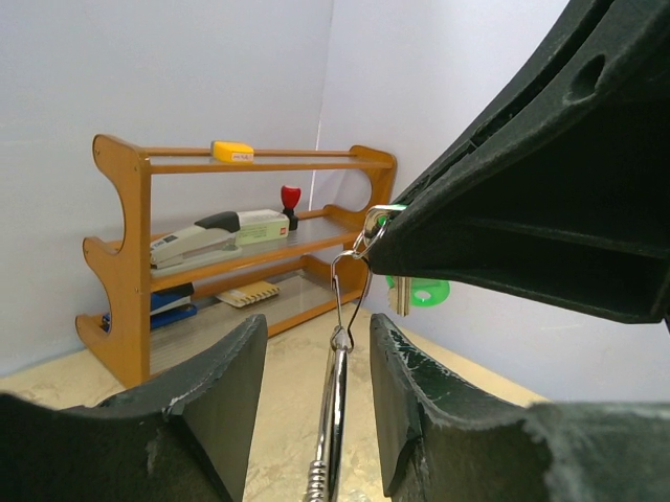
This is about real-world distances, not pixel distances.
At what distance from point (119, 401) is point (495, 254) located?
102 mm

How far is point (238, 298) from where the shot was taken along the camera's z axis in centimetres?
75.5

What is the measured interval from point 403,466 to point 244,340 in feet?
0.178

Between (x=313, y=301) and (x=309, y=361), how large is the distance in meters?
0.191

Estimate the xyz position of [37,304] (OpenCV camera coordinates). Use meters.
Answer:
(-0.411, 0.068, 0.546)

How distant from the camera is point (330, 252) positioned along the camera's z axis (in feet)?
2.963

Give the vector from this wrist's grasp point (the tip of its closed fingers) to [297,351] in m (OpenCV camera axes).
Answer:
(-0.059, 0.129, 0.495)

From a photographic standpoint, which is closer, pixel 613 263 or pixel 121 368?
pixel 613 263

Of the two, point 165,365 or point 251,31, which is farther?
point 251,31

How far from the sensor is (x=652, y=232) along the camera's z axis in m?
0.094

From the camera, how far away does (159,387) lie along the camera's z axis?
82 millimetres

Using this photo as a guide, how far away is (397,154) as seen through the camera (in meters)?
0.763

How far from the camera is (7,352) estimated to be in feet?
1.752

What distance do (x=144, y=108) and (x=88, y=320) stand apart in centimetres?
31.3

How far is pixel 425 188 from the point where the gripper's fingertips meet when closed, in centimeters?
6.2

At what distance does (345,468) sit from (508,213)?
16.94 inches

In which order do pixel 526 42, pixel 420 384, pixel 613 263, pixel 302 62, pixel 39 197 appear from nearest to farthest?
pixel 420 384 → pixel 613 263 → pixel 39 197 → pixel 526 42 → pixel 302 62

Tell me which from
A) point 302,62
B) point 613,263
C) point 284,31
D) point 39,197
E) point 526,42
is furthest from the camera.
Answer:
point 302,62

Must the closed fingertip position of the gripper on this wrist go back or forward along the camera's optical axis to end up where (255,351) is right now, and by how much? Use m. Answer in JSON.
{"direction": "back", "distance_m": 0.025}

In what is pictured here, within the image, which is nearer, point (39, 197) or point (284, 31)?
point (39, 197)

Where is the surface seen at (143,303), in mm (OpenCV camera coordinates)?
(-219, 55, 452)

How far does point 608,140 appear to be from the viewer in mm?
89

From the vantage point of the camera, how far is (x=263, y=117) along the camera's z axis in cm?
74.2

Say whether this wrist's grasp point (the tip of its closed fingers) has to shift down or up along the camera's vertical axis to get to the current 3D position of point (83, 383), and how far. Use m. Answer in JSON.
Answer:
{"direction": "down", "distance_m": 0.140}

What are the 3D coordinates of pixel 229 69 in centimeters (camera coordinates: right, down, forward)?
(-18.0, -30.1, 65.7)

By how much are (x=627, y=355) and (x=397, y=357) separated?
0.647m

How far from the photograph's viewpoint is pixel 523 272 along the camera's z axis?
0.121 metres
